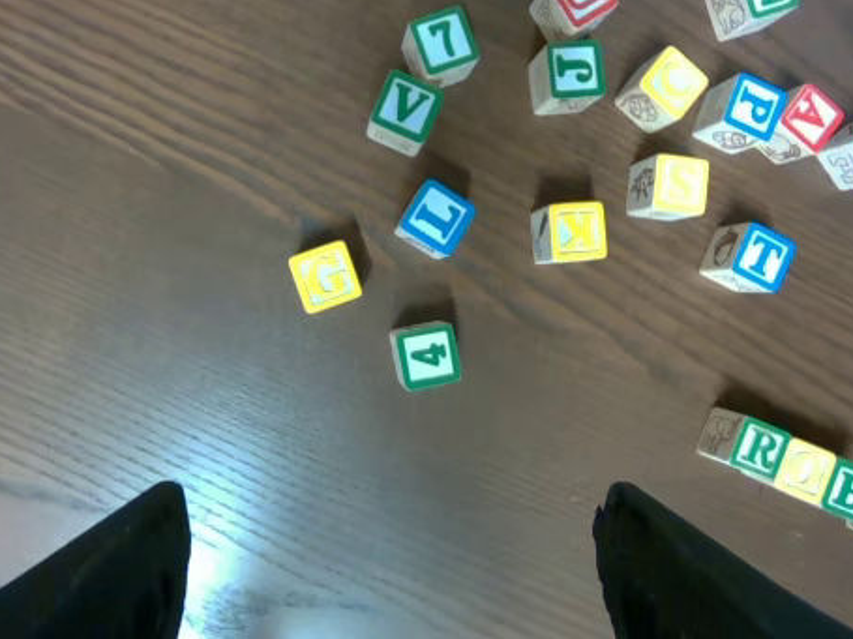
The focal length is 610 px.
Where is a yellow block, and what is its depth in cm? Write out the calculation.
Location: (807, 467)
Opposite edges: (795, 497), (815, 447)
Span in the image = √((815 − 795)² + (497 − 447)²) = 54 px
Physical span ≈ 3.0 cm
Distance = focal length × physical span ÷ span in the image = 610 × 3.0 ÷ 54 = 33.9 cm
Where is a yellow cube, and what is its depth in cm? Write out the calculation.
Location: (323, 276)
Opposite edges: (315, 248), (335, 307)
Span in the image = √((335 − 315)² + (307 − 248)²) = 62 px
Physical span ≈ 3.1 cm
Distance = focal length × physical span ÷ span in the image = 610 × 3.1 ÷ 62 = 30.5 cm
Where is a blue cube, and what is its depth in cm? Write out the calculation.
Location: (441, 214)
Opposite edges: (420, 248), (453, 193)
Span in the image = √((453 − 420)² + (248 − 193)²) = 64 px
Physical span ≈ 3.3 cm
Distance = focal length × physical span ÷ span in the image = 610 × 3.3 ÷ 64 = 31.5 cm
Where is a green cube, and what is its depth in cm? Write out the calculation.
Location: (424, 347)
Opposite edges: (419, 324), (432, 387)
Span in the image = √((432 − 419)² + (387 − 324)²) = 64 px
Physical span ≈ 3.3 cm
Distance = focal length × physical span ÷ span in the image = 610 × 3.3 ÷ 64 = 31.5 cm
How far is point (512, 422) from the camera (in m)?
0.350
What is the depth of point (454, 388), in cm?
34.6
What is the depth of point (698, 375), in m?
0.361
